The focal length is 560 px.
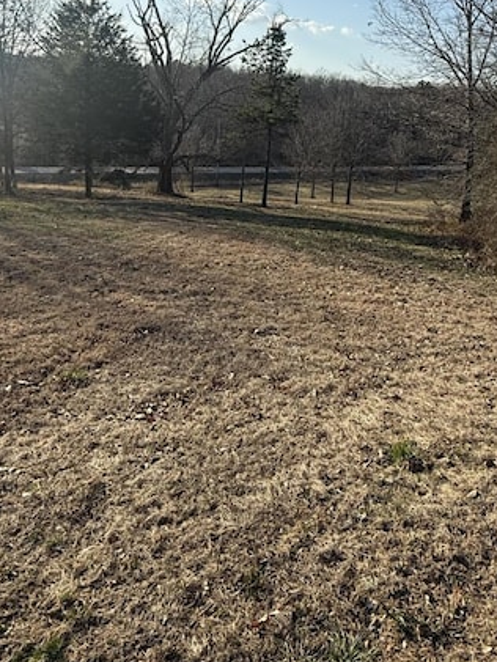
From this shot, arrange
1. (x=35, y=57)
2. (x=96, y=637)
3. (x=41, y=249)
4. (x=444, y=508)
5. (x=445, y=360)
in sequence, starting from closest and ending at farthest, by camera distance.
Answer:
1. (x=96, y=637)
2. (x=444, y=508)
3. (x=445, y=360)
4. (x=41, y=249)
5. (x=35, y=57)

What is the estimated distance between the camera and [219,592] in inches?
120

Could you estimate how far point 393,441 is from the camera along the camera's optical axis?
4.28 meters

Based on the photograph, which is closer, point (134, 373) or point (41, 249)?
point (134, 373)

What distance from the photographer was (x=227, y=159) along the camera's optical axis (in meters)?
48.2

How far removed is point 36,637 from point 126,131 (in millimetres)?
25326

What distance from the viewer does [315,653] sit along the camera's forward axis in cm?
269

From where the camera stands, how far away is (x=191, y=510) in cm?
369

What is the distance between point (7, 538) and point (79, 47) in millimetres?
23879

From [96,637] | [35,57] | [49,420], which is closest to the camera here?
[96,637]

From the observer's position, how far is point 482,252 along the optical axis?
11.6m

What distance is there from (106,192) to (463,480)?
22.3 m

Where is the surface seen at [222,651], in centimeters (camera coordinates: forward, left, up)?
(273, 8, -129)

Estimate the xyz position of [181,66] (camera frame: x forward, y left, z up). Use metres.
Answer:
(23.35, 2.99, 11.76)

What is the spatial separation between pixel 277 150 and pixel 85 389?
42.8 meters

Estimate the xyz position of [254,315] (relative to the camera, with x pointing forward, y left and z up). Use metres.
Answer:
(7.33, -0.10, 0.27)

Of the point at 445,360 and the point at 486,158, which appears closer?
the point at 445,360

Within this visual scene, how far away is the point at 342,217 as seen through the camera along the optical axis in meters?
19.4

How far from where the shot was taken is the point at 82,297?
7878 mm

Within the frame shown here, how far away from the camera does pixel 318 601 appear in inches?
116

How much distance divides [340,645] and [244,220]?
14.2 m

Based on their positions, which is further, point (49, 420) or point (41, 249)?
point (41, 249)

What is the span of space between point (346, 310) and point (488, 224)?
624 cm
